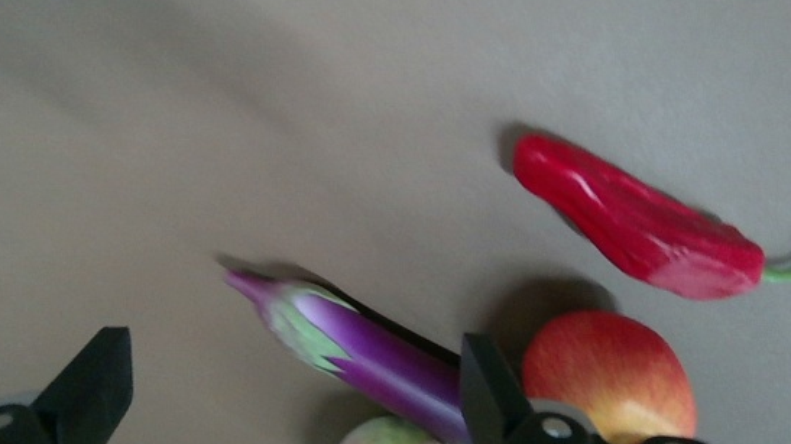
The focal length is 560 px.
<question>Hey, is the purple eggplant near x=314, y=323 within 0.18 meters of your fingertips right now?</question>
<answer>Yes.</answer>
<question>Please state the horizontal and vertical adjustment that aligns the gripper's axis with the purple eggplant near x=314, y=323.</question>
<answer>0.001 meters to the right; 0.036 meters down.</answer>
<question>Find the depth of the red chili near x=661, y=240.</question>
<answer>0.258 meters.</answer>
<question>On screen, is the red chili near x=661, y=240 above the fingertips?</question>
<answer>Yes.</answer>
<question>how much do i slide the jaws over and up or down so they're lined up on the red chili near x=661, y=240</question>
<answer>0.163 meters to the right; 0.013 meters up.</answer>
